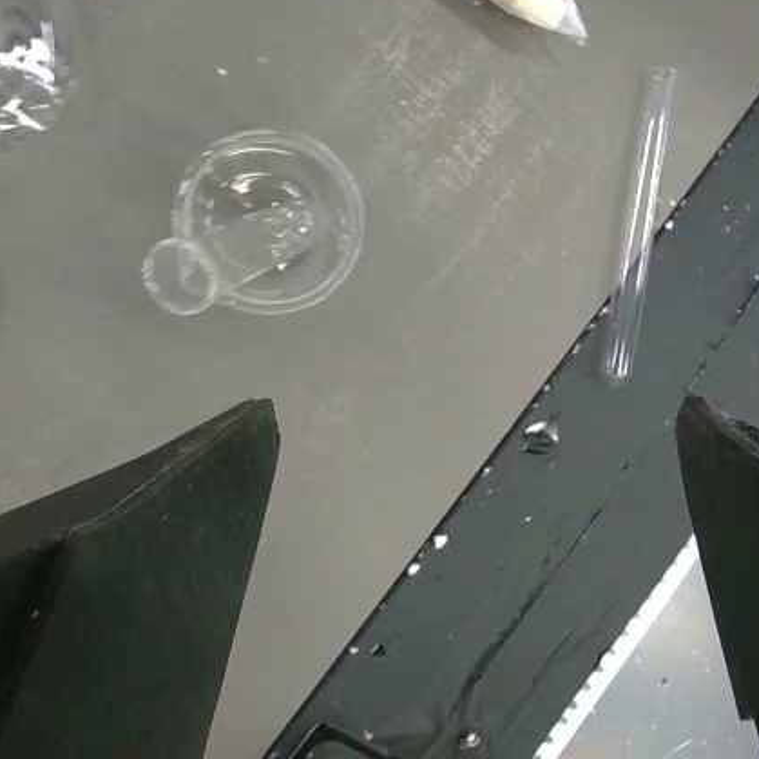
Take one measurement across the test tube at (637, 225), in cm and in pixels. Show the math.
Actual size ~ 15.3 cm
Edges: (612, 384), (663, 68)
Size in pixels = sqrt((663 - 612)**2 + (384 - 68)**2) = 320 px
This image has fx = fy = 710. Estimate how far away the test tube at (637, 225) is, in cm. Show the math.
Distance from the camera = focal length * actual size / size in pixels = 710 * 15.3 / 320 = 33.9 cm
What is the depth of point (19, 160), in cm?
25.7
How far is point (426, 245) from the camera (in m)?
0.31
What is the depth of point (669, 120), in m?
0.34
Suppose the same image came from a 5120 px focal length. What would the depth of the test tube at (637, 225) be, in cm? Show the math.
Distance from the camera = focal length * actual size / size in pixels = 5120 * 15.3 / 320 = 244.8 cm
